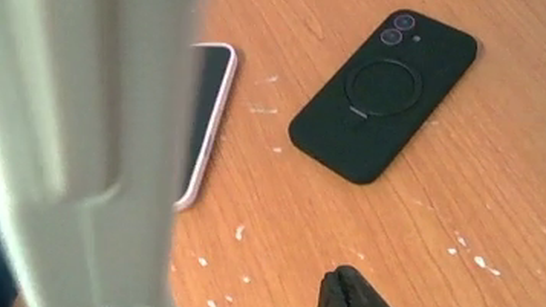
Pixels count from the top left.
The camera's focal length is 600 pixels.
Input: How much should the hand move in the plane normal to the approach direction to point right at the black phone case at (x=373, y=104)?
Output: right: 0.102 m / down: 0.143 m
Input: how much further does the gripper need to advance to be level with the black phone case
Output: 0.310 m
